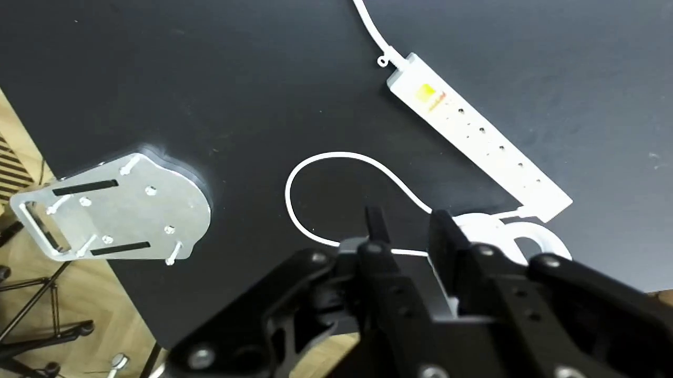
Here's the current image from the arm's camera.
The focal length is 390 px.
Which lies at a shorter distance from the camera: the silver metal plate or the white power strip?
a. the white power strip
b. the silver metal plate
a
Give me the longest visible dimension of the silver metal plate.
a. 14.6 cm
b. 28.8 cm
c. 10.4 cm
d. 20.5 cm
b
